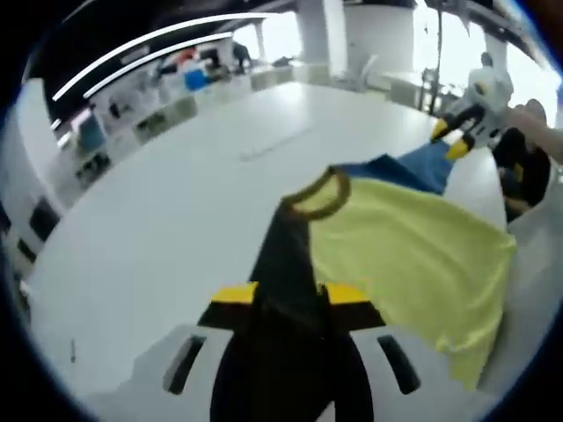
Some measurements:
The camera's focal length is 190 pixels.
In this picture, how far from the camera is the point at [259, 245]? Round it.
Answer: 25 centimetres
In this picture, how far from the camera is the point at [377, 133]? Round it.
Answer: 45 centimetres
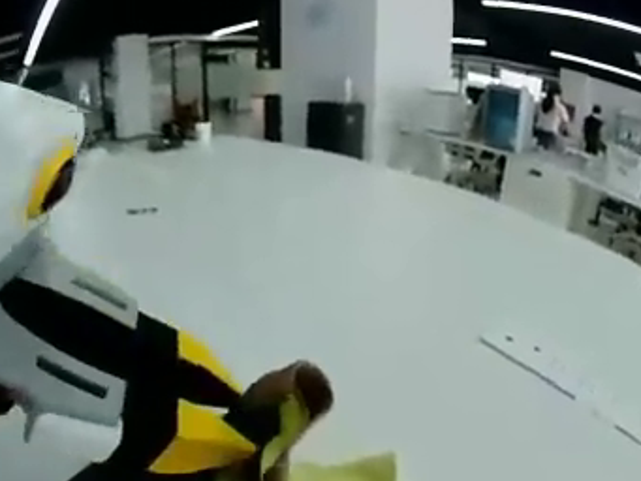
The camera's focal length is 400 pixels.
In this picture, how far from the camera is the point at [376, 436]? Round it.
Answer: 27 centimetres
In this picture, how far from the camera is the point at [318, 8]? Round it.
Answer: 282 centimetres
